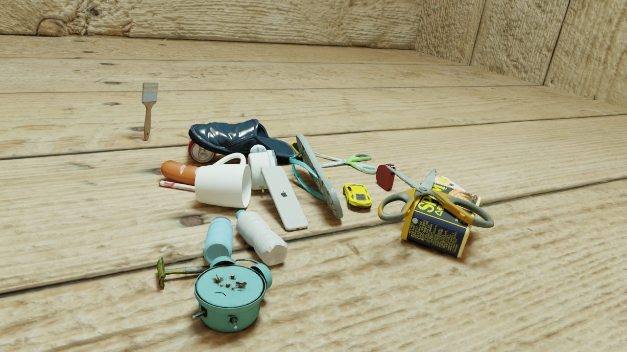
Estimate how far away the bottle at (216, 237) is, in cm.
69.1
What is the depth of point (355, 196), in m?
0.91
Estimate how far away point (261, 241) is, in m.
0.70
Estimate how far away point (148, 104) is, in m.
1.08
